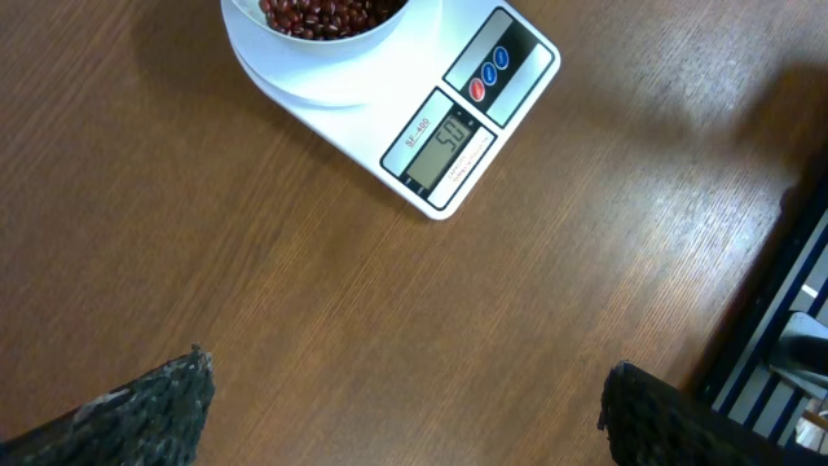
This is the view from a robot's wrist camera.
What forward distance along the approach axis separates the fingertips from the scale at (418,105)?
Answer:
About 22.6 centimeters along the axis.
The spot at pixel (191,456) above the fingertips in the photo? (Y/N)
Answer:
N.
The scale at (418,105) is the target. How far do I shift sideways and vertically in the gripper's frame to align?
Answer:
Move 0.3 centimeters to the right and 2.4 centimeters up.
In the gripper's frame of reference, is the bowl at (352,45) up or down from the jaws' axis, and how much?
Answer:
For the arm to point straight at the bowl at (352,45), its up/down shift in gripper coordinates is 6.3 centimeters up.
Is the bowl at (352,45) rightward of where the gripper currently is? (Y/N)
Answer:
N
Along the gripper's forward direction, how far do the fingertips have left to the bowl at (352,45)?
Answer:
18.9 centimeters.
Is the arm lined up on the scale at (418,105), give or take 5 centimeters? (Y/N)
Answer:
Y
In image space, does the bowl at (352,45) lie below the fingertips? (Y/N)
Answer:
N.
